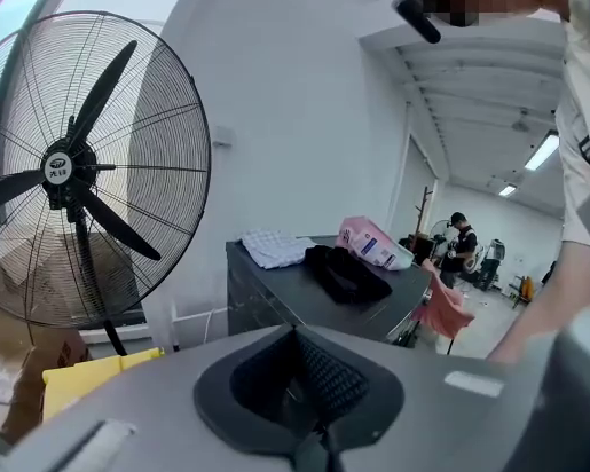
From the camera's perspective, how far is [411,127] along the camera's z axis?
1942mm

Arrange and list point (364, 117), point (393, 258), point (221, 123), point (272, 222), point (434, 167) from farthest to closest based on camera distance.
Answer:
point (434, 167)
point (364, 117)
point (272, 222)
point (221, 123)
point (393, 258)

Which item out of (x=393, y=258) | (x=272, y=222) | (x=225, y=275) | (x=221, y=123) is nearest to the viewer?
(x=393, y=258)

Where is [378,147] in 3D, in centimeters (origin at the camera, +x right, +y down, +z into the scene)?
(75.1, -80.5, 138.9)

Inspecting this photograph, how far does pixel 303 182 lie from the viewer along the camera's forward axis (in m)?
0.989

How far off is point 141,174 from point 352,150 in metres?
1.251

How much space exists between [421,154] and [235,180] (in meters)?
3.458

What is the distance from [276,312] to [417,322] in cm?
202.9

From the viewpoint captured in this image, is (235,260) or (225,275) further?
(225,275)

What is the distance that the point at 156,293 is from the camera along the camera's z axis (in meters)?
0.631

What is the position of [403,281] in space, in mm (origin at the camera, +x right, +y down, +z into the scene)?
(322, 131, 453)

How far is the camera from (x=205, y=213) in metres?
0.704

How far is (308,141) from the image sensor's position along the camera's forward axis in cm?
92.4

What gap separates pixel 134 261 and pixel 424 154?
3.989 metres

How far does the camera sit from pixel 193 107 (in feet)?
1.213

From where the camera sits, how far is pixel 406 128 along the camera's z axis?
1665 millimetres

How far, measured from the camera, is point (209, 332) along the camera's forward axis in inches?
25.19

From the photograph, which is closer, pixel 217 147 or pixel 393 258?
pixel 393 258

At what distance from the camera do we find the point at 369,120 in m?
1.204

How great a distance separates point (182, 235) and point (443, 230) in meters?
3.250

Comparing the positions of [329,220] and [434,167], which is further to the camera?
[434,167]

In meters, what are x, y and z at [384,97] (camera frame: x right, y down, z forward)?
(0.810, -1.263, 1.244)

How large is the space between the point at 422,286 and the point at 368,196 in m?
1.223
